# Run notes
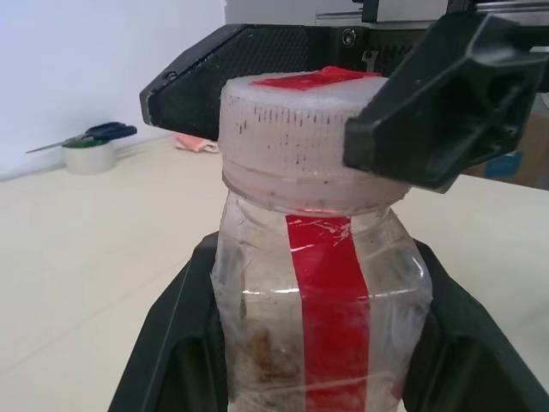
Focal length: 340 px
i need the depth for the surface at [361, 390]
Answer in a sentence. The surface at [361, 390] appears at a camera distance of 6 centimeters.
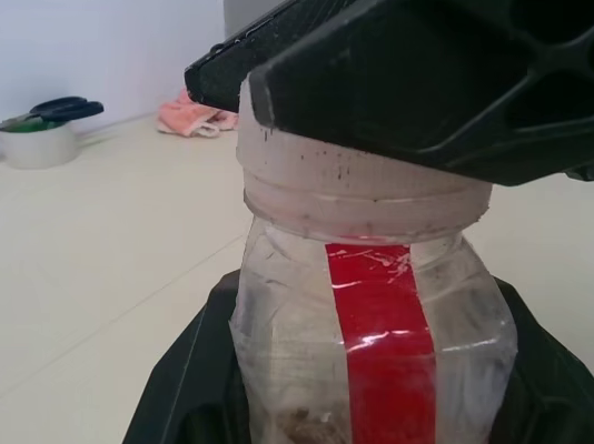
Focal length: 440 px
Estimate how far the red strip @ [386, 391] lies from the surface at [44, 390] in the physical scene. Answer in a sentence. The Euclidean distance from the surface at [44, 390] to the red strip @ [386, 391] measures 26 centimeters.
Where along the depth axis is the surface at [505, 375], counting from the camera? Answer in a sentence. From where the picture was taken, the surface at [505, 375] is about 6 centimeters away.
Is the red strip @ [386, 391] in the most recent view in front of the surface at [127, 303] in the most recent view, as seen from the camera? yes
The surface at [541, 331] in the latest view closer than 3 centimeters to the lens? no
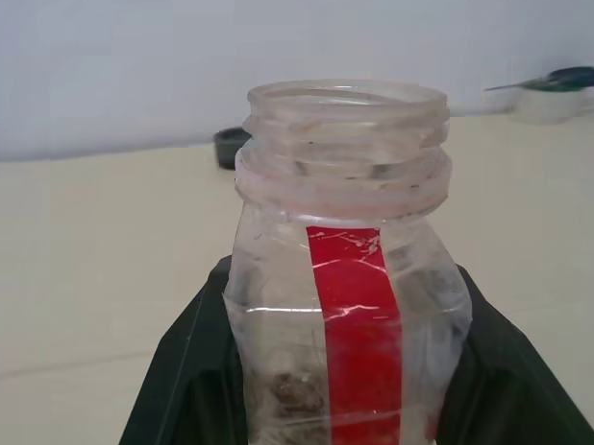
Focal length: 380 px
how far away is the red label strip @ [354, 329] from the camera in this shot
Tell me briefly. The red label strip @ [354, 329] sits 6 centimeters from the camera.
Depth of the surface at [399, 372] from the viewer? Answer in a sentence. The surface at [399, 372] has a depth from the camera of 6 centimeters.
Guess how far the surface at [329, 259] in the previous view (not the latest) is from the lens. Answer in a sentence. From the lens, the surface at [329, 259] in the previous view (not the latest) is about 6 centimeters away.
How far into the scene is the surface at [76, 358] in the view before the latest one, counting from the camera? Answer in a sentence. The distance from the camera to the surface at [76, 358] in the view before the latest one is 27 centimeters.
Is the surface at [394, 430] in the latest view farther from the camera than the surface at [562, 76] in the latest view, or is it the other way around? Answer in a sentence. Of the surface at [394, 430] in the latest view and the surface at [562, 76] in the latest view, the one farther from the camera is the surface at [562, 76] in the latest view.
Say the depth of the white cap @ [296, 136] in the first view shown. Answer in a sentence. The camera sees the white cap @ [296, 136] in the first view shown at a depth of 6 centimeters.
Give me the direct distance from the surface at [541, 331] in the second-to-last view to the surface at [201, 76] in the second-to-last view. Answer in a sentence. The distance from the surface at [541, 331] in the second-to-last view to the surface at [201, 76] in the second-to-last view is 7 centimeters.
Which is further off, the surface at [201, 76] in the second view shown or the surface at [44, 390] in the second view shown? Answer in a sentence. Ranking the surface at [201, 76] in the second view shown and the surface at [44, 390] in the second view shown by depth, the farther comes out as the surface at [44, 390] in the second view shown.
